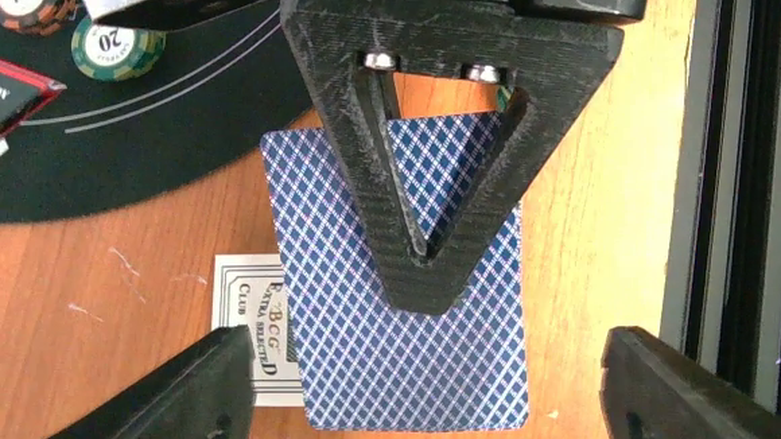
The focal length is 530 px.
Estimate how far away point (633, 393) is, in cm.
8.0
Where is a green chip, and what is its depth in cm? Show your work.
Pixel: (109, 54)
Opposite edges: (72, 44), (155, 61)
Size in pixels = √((155 − 72)² + (61 − 44)²) = 85 px
Actual size ≈ 4.0 cm
Distance = focal length × actual size ÷ size in pixels = 530 × 4.0 ÷ 85 = 24.9 cm
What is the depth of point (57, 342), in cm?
25.2
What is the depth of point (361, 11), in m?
0.10
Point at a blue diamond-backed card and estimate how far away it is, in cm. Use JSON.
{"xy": [384, 368], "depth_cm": 14.1}
